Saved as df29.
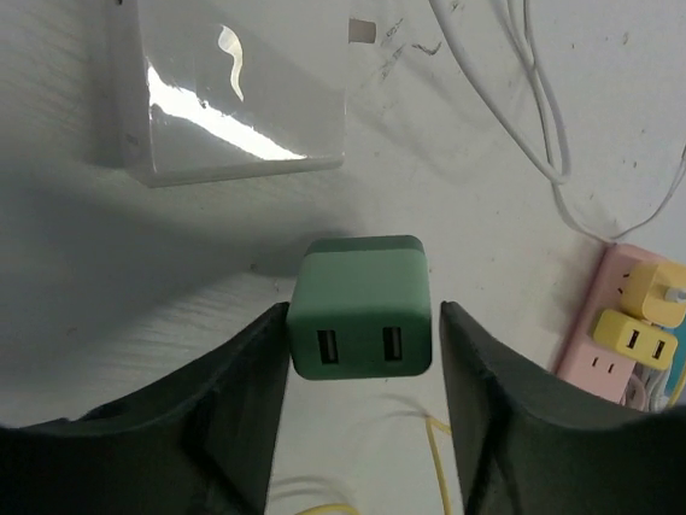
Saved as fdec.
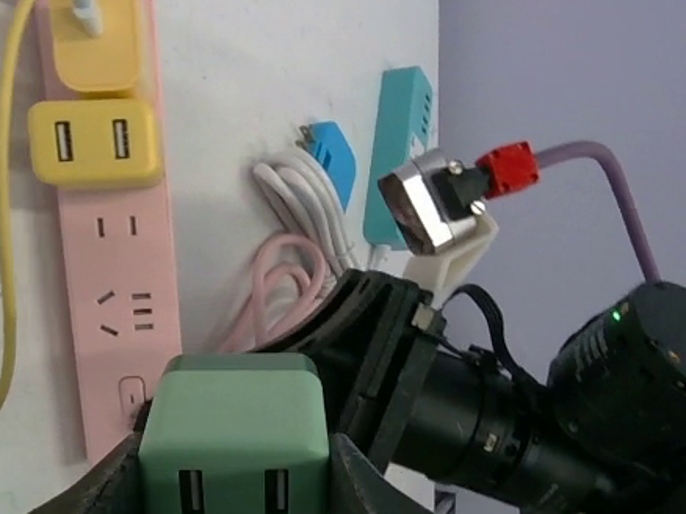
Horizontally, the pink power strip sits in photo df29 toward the right.
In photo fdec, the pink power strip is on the left.
